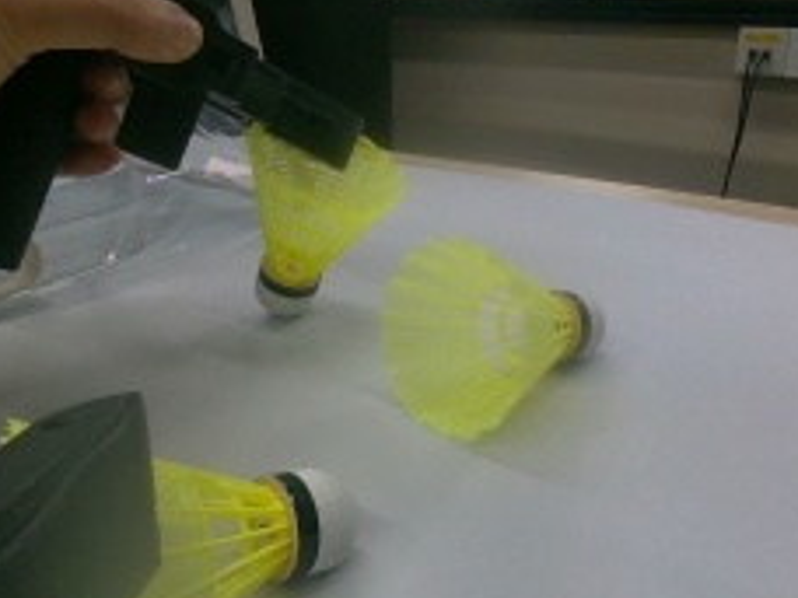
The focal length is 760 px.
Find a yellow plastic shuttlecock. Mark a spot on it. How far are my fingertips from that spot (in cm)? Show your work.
Where the fingertips would meet: pixel (500, 413), depth ≈ 11.2 cm
Yellow plastic shuttlecock: pixel (484, 326), depth ≈ 27.0 cm
Forward = object depth - fingertip depth = 27.0 - 11.2 = 15.8 cm
Right of the fingertips ≈ 0.7 cm
Down from the fingertips ≈ -2.2 cm
Total distance = sqrt(forward^2 + right^2 + down^2) = sqrt(15.8^2 + 0.7^2 + (-2.2)^2) = 16.0 cm
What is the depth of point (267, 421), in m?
0.262
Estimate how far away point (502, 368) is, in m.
0.263
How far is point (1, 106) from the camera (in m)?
0.250
